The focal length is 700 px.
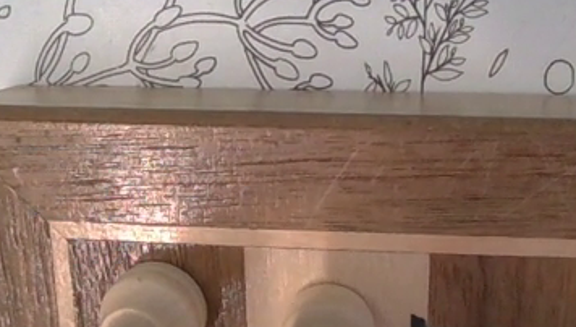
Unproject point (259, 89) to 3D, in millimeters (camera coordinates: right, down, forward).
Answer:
(-5, -14, 133)

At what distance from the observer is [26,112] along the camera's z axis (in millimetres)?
117

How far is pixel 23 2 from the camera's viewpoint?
13.7 cm

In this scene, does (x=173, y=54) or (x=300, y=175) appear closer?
(x=300, y=175)

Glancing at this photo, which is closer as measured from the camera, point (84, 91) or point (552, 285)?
point (552, 285)

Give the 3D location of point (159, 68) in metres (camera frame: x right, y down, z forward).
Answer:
(-0.025, -0.018, 0.136)

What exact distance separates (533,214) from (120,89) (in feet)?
0.257

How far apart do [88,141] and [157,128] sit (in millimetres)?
12

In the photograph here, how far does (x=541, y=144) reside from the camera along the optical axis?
0.334 feet

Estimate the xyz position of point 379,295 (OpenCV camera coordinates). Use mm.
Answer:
(15, 21, 113)

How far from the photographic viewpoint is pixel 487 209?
0.106 m

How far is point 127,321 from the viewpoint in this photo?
0.106 m

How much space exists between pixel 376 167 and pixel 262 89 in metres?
0.035

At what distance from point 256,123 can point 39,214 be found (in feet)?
0.133

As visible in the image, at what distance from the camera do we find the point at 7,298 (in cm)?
12.6

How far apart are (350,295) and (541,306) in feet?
0.100

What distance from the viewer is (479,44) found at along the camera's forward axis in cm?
12.4

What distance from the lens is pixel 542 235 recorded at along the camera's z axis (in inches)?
4.14

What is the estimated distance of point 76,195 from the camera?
0.118 m
